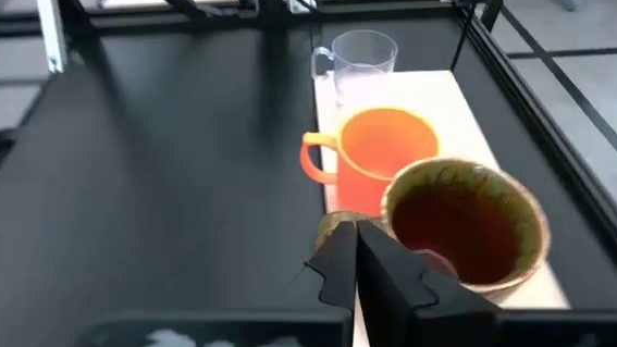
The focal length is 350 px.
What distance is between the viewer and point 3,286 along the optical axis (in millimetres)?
365

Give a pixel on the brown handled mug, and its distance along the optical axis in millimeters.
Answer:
(465,222), 267 millimeters

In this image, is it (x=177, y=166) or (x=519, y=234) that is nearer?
(x=519, y=234)

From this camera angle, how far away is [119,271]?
0.372 meters

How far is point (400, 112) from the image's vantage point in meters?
0.312

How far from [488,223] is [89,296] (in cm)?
37.6

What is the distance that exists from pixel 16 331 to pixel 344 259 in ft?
1.338

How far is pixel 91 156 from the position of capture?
470mm

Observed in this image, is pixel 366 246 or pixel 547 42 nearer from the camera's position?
pixel 366 246

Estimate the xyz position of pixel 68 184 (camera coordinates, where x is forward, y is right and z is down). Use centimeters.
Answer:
(44.2, -29.7, 1.4)

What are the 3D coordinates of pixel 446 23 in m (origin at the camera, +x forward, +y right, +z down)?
(0.650, 0.260, -0.282)

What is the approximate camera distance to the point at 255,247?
15.18 inches

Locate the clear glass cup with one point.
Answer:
(356, 56)

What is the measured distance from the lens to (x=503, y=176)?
9.34 inches

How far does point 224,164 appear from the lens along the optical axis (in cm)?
45.6

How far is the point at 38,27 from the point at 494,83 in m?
0.801

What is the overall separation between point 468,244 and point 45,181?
488mm

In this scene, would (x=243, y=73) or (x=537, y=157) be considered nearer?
(x=537, y=157)

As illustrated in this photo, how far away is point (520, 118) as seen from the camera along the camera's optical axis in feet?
1.626
